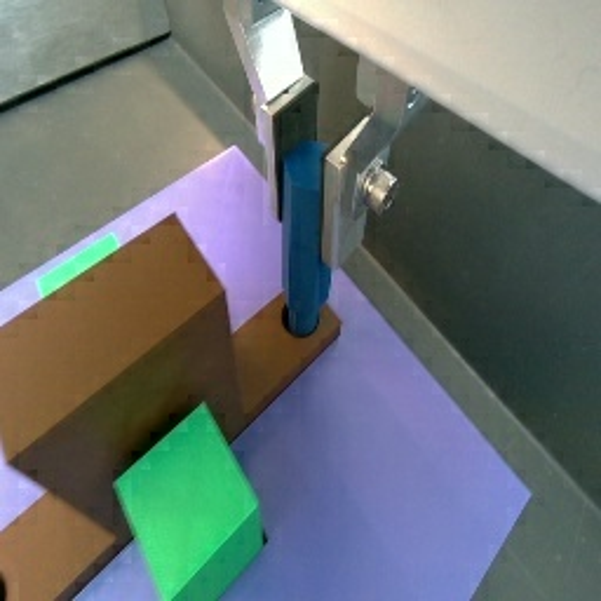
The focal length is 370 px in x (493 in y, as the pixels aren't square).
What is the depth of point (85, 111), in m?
0.354
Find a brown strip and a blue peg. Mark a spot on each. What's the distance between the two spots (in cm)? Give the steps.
Brown strip: at (278, 372), depth ≈ 17.2 cm
Blue peg: at (304, 231), depth ≈ 14.0 cm
Gap across the image ≈ 4.6 cm
Depth gap = 17.2 − 14.0 = 3.2 cm
Straight-line distance = √(gap across the image² + depth gap²) = √(4.6² + 3.2²) = 5.6 cm
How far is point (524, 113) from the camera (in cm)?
6.0
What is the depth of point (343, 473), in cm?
16.1
